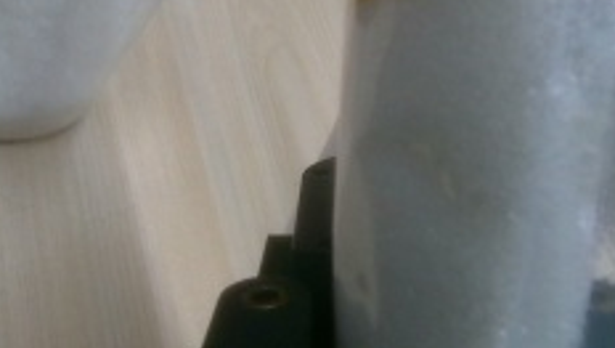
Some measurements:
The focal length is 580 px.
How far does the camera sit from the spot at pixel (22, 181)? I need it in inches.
7.2
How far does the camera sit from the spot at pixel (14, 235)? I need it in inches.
6.8
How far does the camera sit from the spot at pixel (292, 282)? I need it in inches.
3.2
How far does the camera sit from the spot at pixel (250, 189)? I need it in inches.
9.5
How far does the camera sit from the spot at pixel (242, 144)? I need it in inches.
9.9
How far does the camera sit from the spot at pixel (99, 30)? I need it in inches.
6.3
